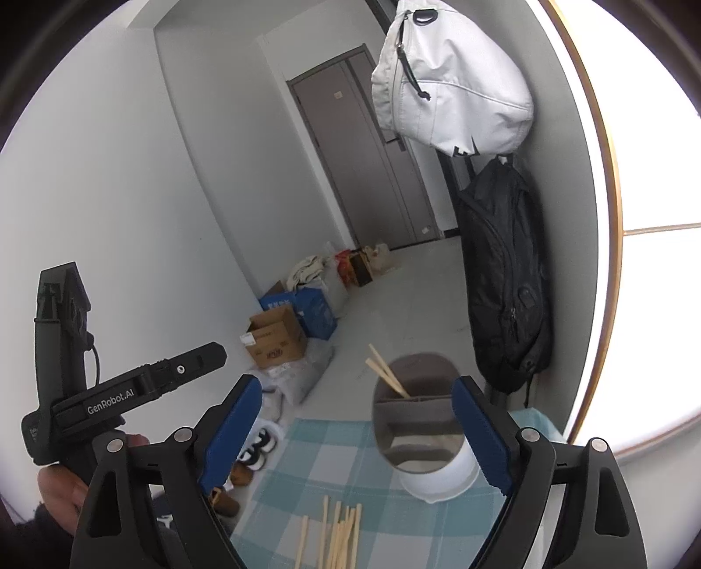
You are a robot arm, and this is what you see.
Please determine how far apart the surface at (385, 350) and the surface at (168, 414) are. (in centimetres)
Measured point to point, the surface at (385, 350) and the surface at (168, 414) are 105.1 centimetres apart.
The surface at (255, 141): less than 90 centimetres from camera?
no
Distance from camera to the surface at (483, 201): does it exceed 90 centimetres?
no
